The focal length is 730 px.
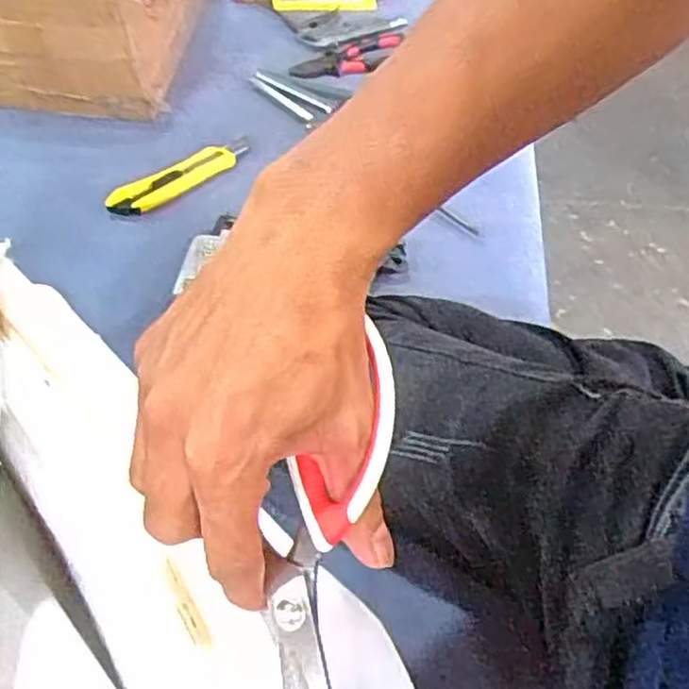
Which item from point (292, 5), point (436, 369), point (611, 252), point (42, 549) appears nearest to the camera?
point (42, 549)

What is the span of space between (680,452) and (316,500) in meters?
0.24

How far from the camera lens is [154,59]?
776 mm

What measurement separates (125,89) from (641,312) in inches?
48.66

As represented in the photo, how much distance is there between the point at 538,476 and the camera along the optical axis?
16.69 inches

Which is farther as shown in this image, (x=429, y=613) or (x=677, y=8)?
(x=429, y=613)

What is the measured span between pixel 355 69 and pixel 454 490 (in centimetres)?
60.1

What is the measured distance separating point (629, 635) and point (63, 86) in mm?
757

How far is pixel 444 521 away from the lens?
18.24 inches

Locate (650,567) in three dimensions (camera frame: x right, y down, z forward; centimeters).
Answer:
(15.8, 11.5, 37.6)

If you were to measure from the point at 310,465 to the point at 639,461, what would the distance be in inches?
8.92

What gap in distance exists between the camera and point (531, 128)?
286mm

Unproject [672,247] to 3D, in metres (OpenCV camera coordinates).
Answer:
(0.797, -0.235, 1.771)

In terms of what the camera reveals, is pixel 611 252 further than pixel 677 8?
Yes

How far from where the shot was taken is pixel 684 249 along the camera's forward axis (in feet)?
5.81

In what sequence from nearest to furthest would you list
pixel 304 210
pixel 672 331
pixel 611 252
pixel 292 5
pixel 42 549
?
1. pixel 304 210
2. pixel 42 549
3. pixel 292 5
4. pixel 672 331
5. pixel 611 252

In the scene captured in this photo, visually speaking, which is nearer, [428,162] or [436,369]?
[428,162]

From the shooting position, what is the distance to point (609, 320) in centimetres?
160.1

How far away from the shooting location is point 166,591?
0.32m

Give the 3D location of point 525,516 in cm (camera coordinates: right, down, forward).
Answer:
(10.6, 10.1, 42.9)

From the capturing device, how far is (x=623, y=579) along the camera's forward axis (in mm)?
386

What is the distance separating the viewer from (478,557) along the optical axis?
1.498ft

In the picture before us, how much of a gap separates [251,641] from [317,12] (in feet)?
2.77
